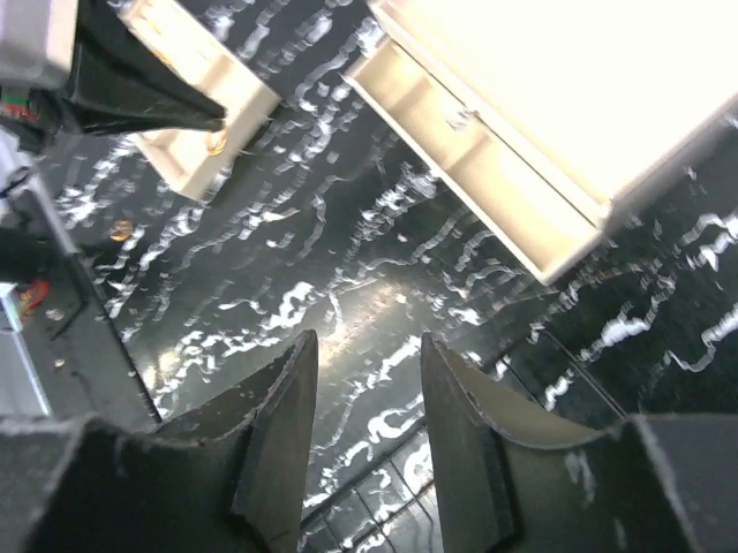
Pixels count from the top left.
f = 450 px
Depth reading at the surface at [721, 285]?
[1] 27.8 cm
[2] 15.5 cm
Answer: [1] 27.8 cm
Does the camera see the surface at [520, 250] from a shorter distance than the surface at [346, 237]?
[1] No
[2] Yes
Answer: [2] Yes
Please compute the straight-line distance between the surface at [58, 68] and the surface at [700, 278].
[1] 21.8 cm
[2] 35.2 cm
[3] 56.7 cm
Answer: [2] 35.2 cm
